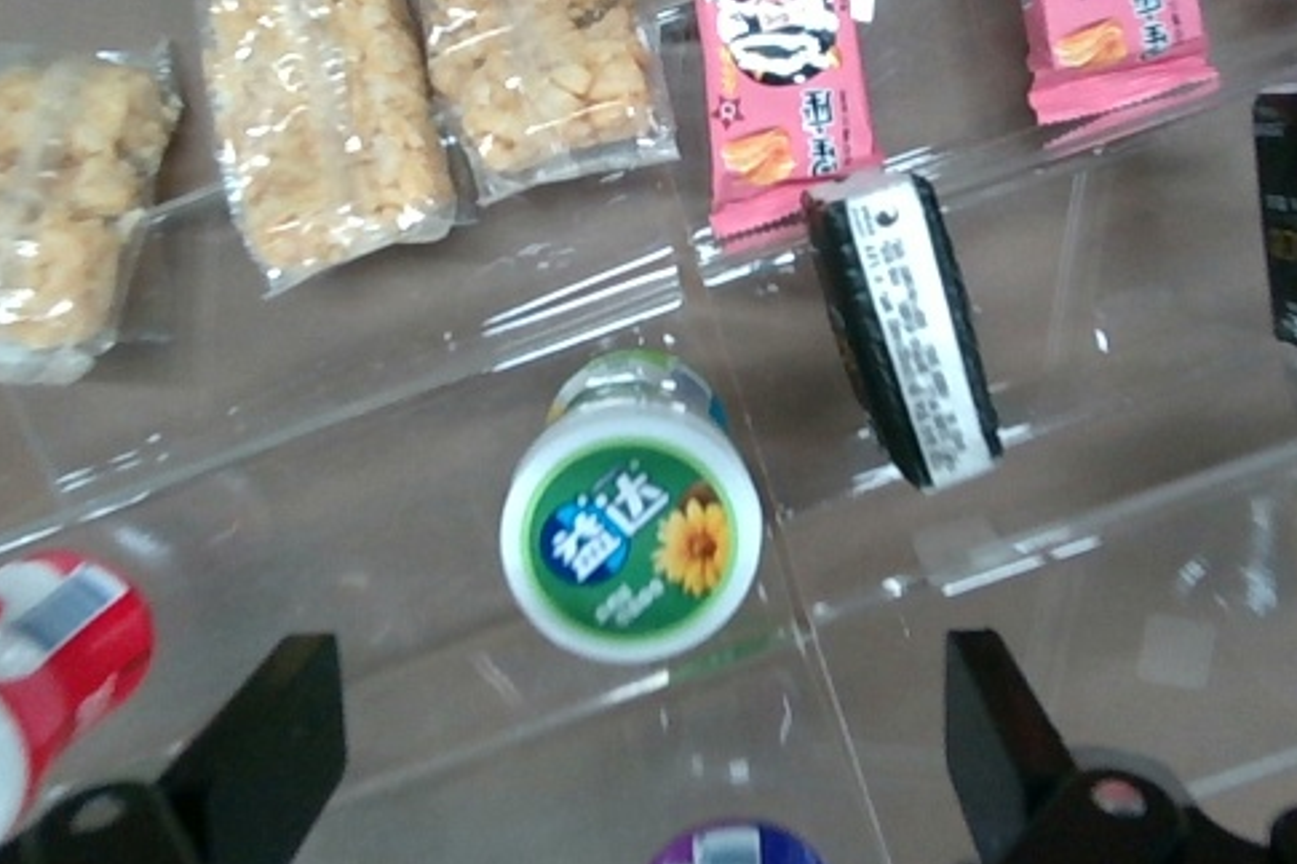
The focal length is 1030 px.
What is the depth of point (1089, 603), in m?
0.401
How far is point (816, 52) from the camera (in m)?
0.311
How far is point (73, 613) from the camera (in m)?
0.269
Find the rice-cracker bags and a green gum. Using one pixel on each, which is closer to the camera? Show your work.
Rice-cracker bags: pixel (327, 132), depth ~ 33.2 cm
Green gum: pixel (629, 536), depth ~ 21.6 cm
Depths: 21.6 < 33.2
Closer to the camera: green gum
